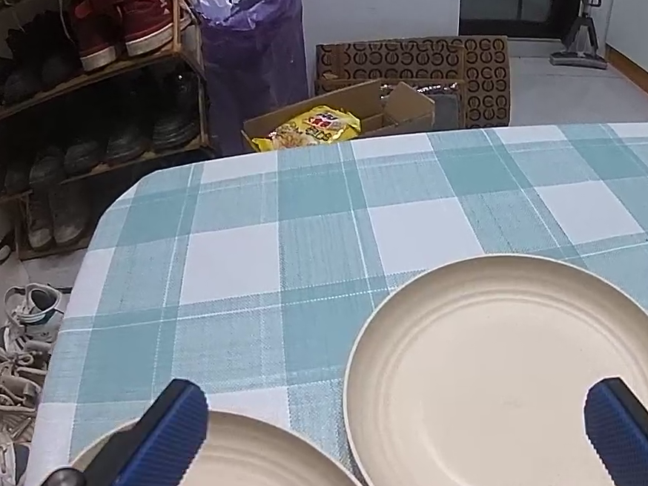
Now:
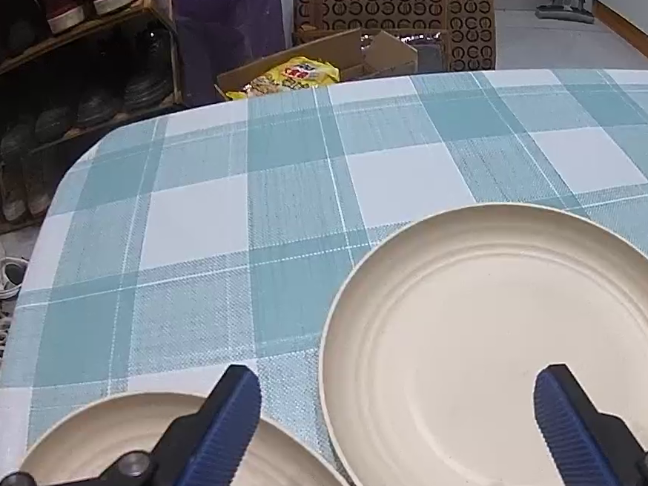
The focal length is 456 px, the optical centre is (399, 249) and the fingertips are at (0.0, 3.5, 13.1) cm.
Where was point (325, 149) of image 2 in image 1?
[348, 201]
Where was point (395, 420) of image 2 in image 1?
[409, 442]
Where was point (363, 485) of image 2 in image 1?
out of view
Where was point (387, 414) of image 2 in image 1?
[402, 436]
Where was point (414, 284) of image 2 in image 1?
[427, 325]
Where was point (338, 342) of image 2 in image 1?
[360, 374]
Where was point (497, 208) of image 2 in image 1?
[502, 258]
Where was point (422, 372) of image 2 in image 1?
[433, 402]
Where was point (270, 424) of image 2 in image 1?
[301, 440]
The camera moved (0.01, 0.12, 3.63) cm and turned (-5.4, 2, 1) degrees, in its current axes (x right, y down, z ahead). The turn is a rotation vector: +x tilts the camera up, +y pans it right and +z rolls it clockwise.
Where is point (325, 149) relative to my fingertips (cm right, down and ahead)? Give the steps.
Same point in image 1: (348, 201)
Lens distortion: small
Corrected for the turn = (348, 201) rotated by (5.4, -2, -1) degrees = (330, 158)
Shift in y = 158 - 149 = 9 px, too small to triangulate
Depth ≈ 33.6 cm
Right of the camera ≈ -5.6 cm
Down from the camera ≈ -7.6 cm
From the fingertips = (right, down, depth) - fingertips = (-5.6, -7.6, 33.6) - (0.0, 3.5, 13.1) = (-5.6, -11.1, 20.5) cm
Between the fingers? no
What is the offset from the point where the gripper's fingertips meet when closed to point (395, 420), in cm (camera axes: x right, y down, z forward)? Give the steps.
Same point in image 1: (409, 442)
Lens distortion: too large to triangulate
Depth ≈ 20.2 cm
Right of the camera ≈ -0.2 cm
Down from the camera ≈ 8.0 cm
From the fingertips = (right, down, depth) - fingertips = (-0.2, 8.0, 20.2) - (0.0, 3.5, 13.1) = (-0.2, 4.5, 7.1) cm
Between the fingers? no
